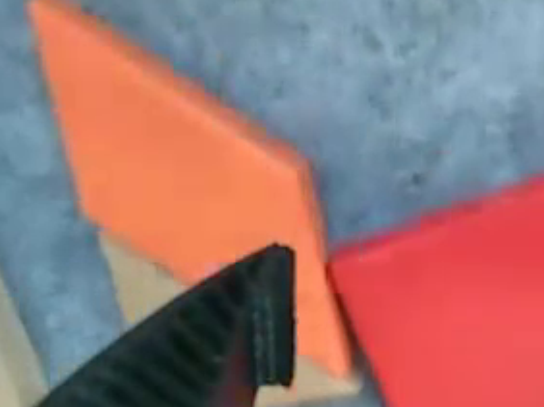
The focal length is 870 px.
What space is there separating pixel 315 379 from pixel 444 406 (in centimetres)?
2.1

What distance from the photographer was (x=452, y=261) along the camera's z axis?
13.6cm

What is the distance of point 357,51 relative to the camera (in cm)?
13.5

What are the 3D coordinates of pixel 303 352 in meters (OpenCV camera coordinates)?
(0.005, 0.024, 0.145)

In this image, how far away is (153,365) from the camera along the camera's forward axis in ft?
0.33

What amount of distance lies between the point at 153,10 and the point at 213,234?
1.47 inches

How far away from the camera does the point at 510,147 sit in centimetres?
13.4

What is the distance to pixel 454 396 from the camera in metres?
0.14

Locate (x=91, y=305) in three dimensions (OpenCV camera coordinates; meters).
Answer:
(-0.031, 0.017, 0.158)

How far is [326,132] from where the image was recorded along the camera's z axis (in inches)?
5.51

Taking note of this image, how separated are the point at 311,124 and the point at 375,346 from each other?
0.122 feet

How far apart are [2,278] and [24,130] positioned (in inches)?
1.08

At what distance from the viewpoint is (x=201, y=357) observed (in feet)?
0.34

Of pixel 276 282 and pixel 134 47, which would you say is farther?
pixel 134 47

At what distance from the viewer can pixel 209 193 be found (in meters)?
0.14

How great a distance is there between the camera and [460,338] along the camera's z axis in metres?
0.14

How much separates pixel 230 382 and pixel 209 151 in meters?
0.04

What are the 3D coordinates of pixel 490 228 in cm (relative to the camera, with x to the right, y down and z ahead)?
(3.4, 0.4, 13.3)

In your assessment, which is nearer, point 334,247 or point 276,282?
point 276,282
